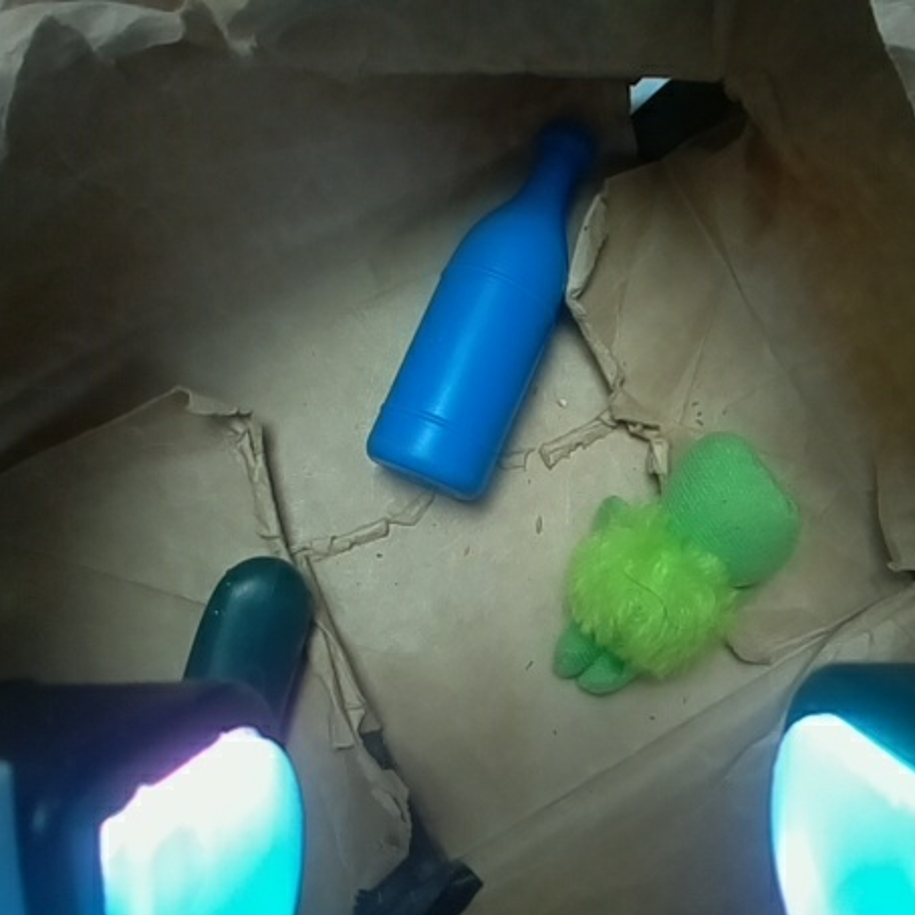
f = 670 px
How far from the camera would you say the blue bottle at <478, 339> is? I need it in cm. Depth: 17.1 centimeters.
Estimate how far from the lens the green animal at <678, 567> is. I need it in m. The camera is 0.161 meters from the green animal at <678, 567>.
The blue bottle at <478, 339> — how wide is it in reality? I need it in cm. The blue bottle at <478, 339>: about 3.2 centimeters.
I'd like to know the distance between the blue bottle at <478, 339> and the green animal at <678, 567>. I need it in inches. About 3.0 inches, straight-line.
